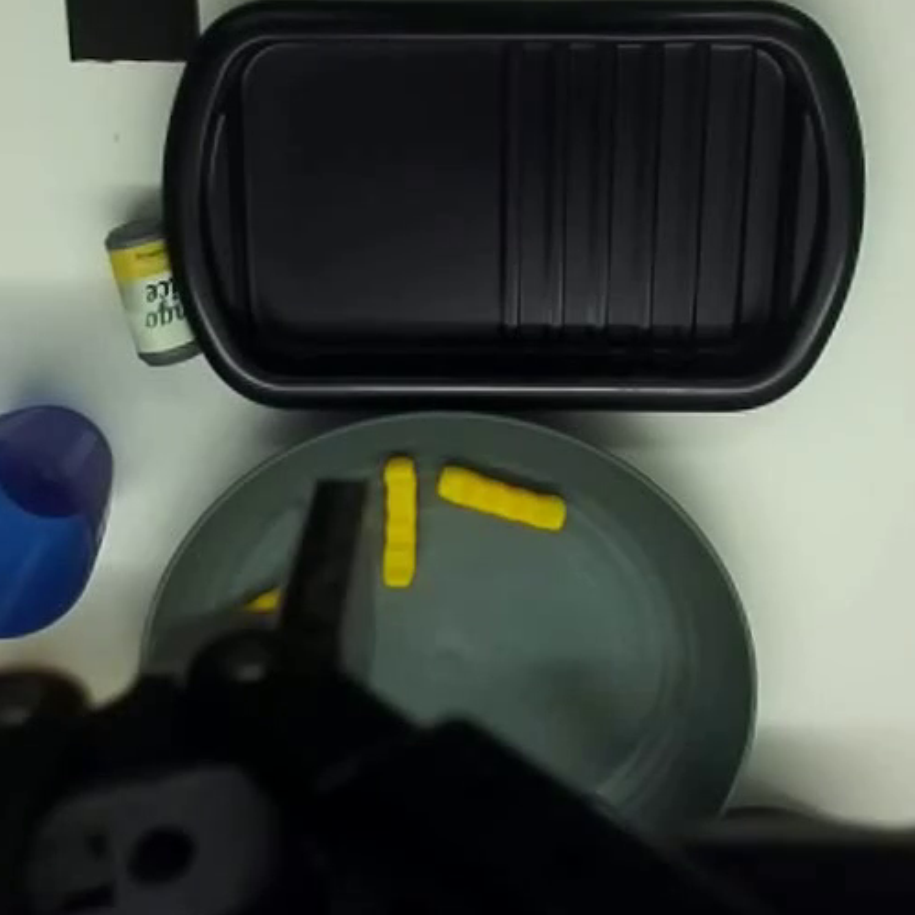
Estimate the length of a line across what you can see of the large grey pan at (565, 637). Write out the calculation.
True size ≈ 22.9 cm
Edges: (221, 499), (755, 683)
Size in pixels = sqrt((755 - 221)^2 + (683 - 499)^2) = 565 px
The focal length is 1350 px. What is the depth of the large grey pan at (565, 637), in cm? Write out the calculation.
Distance from the camera = focal length * true size / size in pixels = 1350 * 22.9 / 565 = 54.7 cm
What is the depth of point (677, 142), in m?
0.517
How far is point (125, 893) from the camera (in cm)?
11.4
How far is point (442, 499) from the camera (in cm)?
55.9
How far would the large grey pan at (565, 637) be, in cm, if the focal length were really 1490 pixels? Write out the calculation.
Distance from the camera = focal length * true size / size in pixels = 1490 * 22.9 / 565 = 60.4 cm
